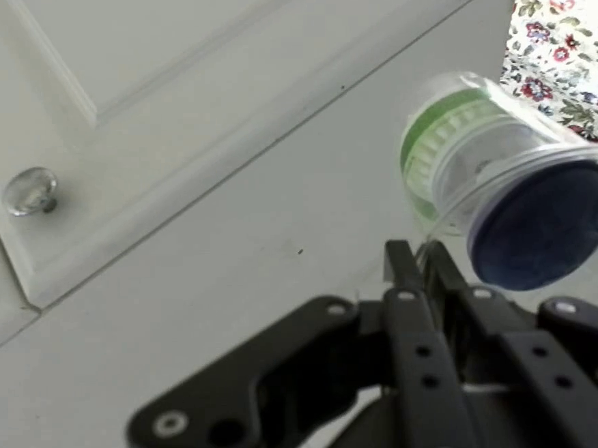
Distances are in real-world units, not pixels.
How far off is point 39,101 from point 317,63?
7.23 inches

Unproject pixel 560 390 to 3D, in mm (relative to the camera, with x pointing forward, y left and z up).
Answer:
(84, -45, -29)

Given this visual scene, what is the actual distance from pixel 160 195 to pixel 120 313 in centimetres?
9.4

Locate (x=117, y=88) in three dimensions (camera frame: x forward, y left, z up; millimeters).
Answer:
(326, 115, 87)

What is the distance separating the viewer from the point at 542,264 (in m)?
0.17

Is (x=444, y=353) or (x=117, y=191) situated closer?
(x=444, y=353)

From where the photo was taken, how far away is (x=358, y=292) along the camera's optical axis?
557 millimetres

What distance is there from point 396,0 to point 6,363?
323mm

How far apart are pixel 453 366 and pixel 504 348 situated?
0.041 feet

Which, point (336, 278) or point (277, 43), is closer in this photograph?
point (277, 43)

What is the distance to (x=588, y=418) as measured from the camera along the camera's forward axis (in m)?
0.07

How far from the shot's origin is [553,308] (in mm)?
116

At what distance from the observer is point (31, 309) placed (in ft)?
0.94

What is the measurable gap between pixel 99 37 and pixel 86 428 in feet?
0.98

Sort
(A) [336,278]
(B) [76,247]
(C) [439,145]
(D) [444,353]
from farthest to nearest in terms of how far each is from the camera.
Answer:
1. (A) [336,278]
2. (B) [76,247]
3. (C) [439,145]
4. (D) [444,353]

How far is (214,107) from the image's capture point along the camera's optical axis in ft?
1.00

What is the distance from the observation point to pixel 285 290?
0.46 metres

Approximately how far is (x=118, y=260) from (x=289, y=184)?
0.12 m

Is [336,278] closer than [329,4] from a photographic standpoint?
No

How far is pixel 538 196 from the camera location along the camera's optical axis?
0.16 meters

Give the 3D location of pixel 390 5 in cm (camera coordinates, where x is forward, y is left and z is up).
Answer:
(31.4, -5.8, 13.9)

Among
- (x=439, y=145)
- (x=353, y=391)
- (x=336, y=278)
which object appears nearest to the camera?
(x=353, y=391)

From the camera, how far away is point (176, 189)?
0.956 ft
